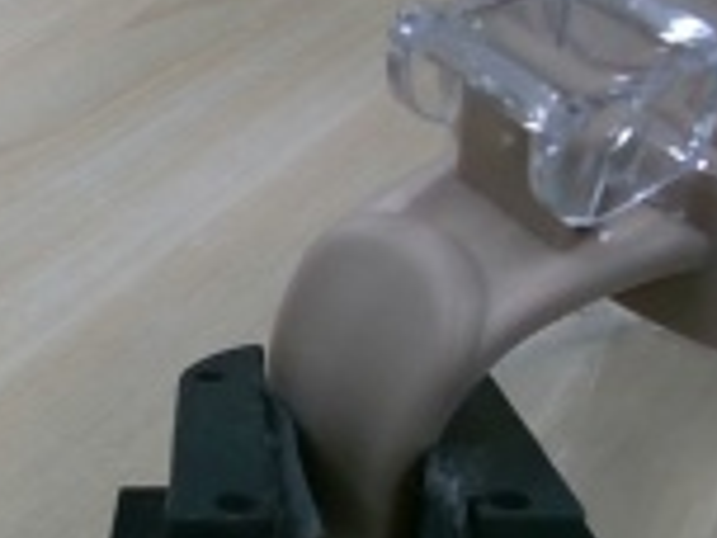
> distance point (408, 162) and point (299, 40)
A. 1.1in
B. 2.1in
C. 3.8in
B
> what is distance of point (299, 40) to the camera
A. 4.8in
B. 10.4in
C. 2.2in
B
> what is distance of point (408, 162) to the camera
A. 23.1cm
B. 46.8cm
A
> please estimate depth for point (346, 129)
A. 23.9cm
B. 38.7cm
A
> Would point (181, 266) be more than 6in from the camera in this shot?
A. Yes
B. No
A
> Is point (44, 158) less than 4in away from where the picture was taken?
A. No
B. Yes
A
